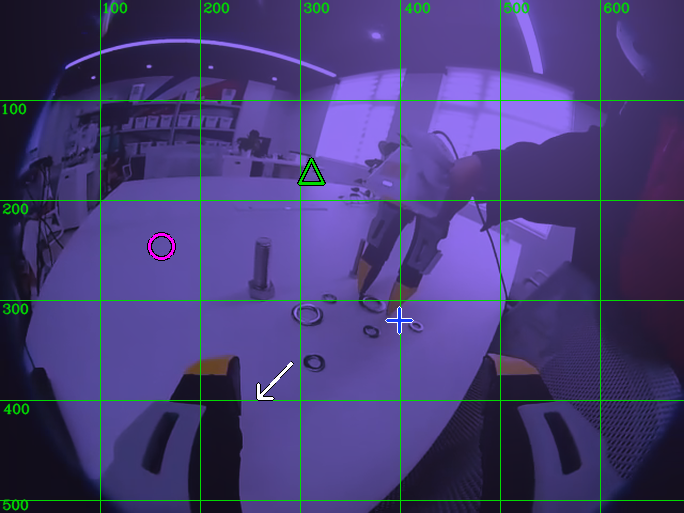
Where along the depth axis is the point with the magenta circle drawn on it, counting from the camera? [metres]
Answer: Around 0.27 metres.
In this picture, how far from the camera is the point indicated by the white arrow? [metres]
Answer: I'd say 0.13 metres.
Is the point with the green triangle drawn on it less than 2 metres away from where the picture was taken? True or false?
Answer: False.
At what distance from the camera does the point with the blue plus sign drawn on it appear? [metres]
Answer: The depth is 0.27 metres.
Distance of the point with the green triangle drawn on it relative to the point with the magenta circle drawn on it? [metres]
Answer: approx 3.72 metres
